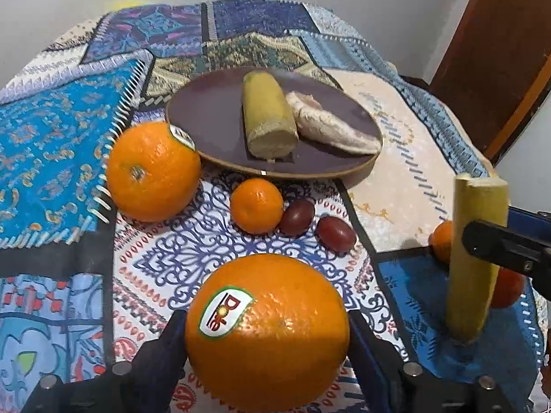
how long the sticker is (meters)?
0.02 meters.
Pick the nearer of the dark plate and the sticker.
The sticker.
closest to cam between the small mandarin and the pale peeled fruit?
The small mandarin.
